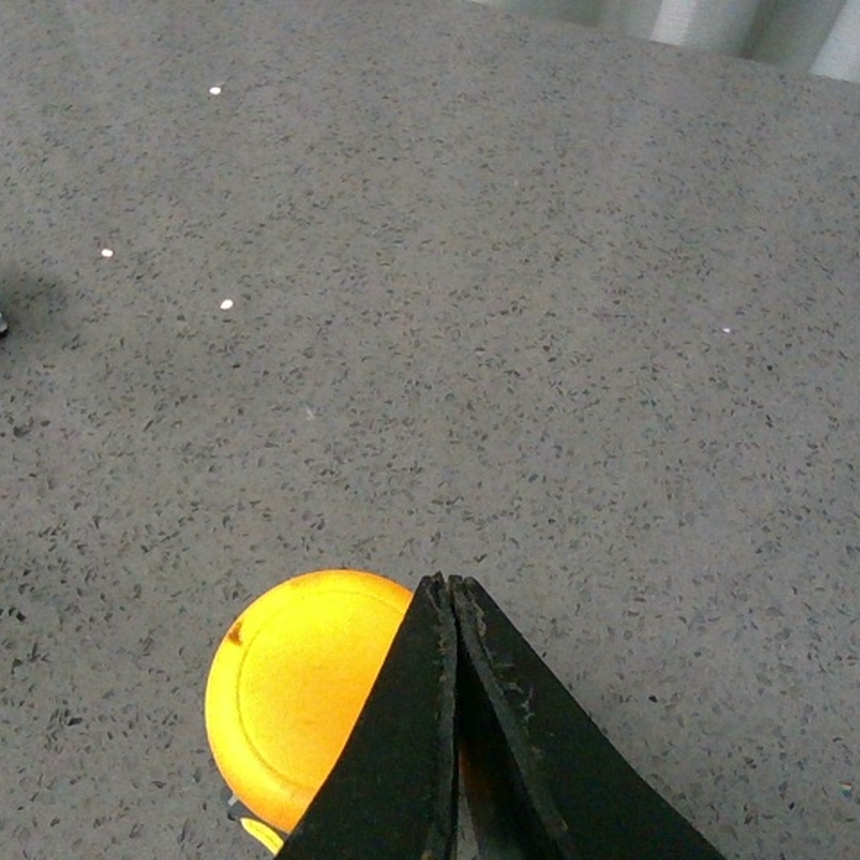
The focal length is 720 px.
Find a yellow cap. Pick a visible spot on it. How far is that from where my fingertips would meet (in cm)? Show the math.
Where the fingertips would meet: pixel (420, 598), depth ~ 10.0 cm
Yellow cap: pixel (298, 662), depth ~ 10.2 cm
Ahead = object depth - fingertip depth = 10.2 - 10.0 = 0.2 cm
Right of the fingertips ~ -1.7 cm
Down from the fingertips ~ 1.0 cm
Total distance = sqrt(ahead**2 + right**2 + down**2) = sqrt(0.2**2 + (-1.7)**2 + 1.0**2) = 2.0 cm
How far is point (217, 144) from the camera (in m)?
0.311
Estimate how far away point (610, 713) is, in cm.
17.2
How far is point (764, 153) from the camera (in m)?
0.303
